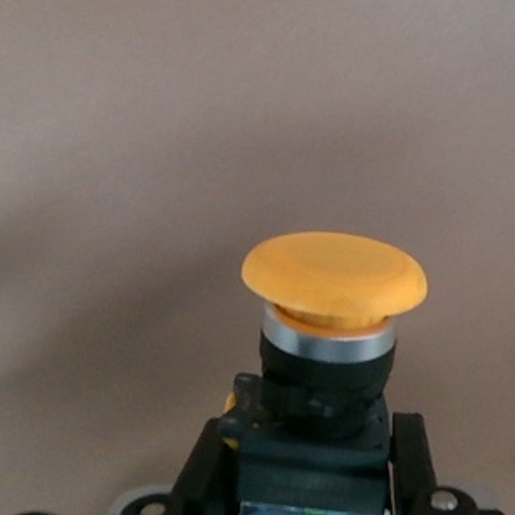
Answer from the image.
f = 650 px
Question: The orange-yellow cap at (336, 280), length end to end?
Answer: 0.040 m.

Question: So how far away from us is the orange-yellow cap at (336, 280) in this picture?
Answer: 0.140 m.

